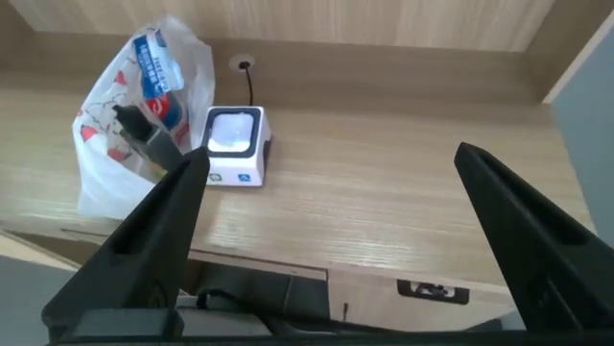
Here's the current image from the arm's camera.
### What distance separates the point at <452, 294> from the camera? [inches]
17 in

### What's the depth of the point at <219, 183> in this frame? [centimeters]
43 cm

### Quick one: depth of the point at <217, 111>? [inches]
17 in

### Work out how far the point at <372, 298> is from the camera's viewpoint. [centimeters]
54 cm

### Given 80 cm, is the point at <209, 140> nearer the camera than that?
yes

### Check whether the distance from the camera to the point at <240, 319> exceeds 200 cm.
no

